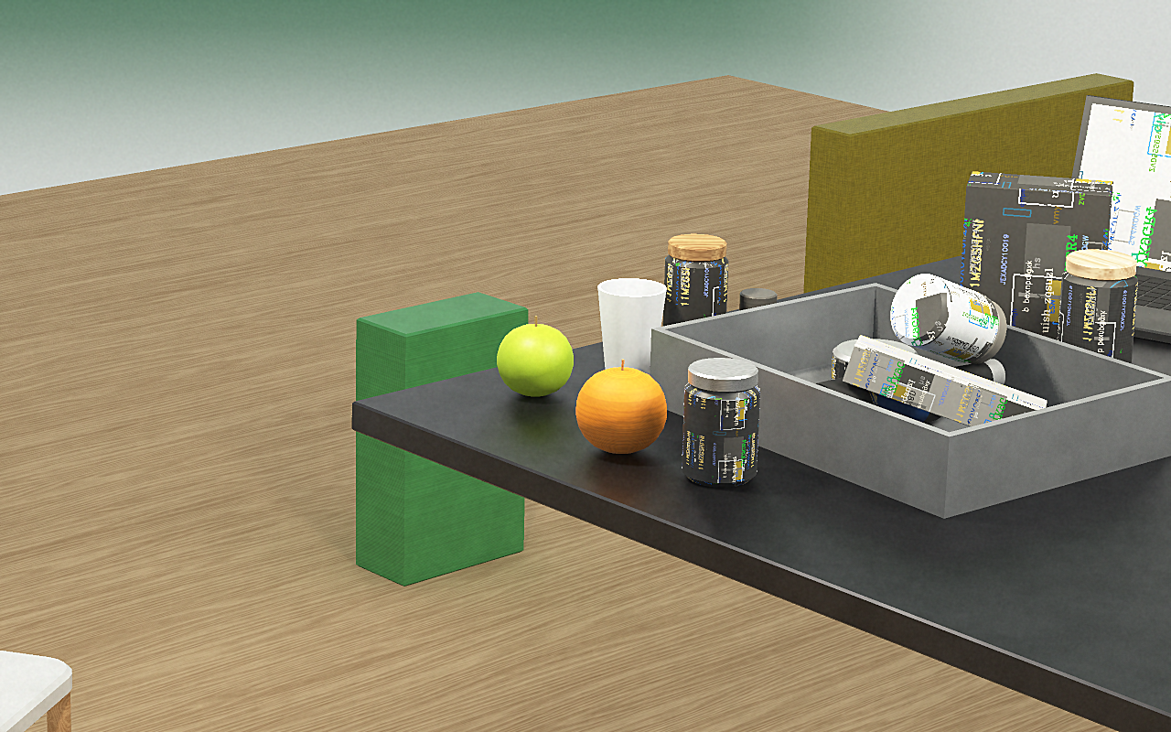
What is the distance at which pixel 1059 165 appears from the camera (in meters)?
5.95

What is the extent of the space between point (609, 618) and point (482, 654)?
26.1 centimetres

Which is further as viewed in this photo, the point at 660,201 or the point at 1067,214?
the point at 660,201

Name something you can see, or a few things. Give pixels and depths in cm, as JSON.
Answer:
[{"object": "jar", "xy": [948, 319], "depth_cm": 273.9}]

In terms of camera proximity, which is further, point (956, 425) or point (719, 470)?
point (956, 425)

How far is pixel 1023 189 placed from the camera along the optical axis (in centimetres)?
289.3

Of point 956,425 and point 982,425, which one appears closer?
point 982,425

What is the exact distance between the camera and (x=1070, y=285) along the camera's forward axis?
281.9 cm

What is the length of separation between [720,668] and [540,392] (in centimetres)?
186.6

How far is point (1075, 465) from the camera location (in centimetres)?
263.9

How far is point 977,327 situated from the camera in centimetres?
277.2

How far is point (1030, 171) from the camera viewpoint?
589.2cm

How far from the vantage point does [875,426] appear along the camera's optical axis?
2.59m

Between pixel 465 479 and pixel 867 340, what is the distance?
230.6cm

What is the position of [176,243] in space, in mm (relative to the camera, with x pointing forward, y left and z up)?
(7055, 987, 294)

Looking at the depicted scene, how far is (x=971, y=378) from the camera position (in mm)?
2696

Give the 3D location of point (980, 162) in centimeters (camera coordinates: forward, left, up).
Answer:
(577.5, -77.9, 40.2)

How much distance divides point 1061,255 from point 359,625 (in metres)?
2.10
